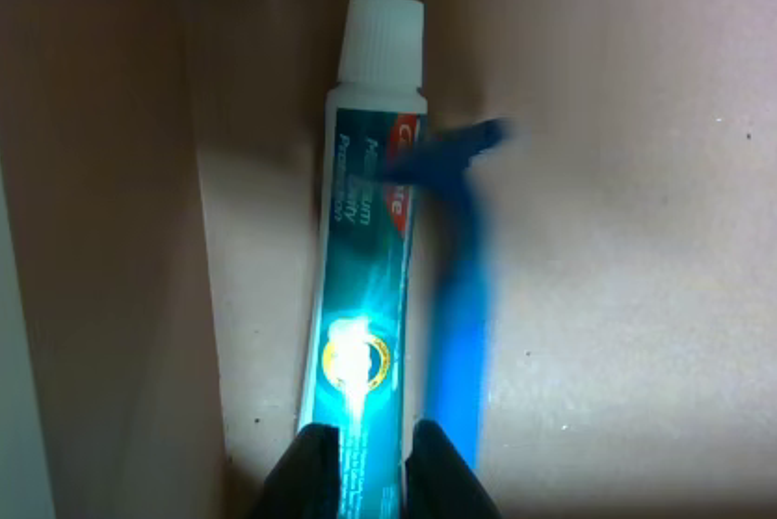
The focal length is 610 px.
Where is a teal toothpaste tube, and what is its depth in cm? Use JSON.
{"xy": [376, 110], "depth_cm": 12.1}
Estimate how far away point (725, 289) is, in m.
0.149
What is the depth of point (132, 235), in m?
0.101
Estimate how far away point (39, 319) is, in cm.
7.0
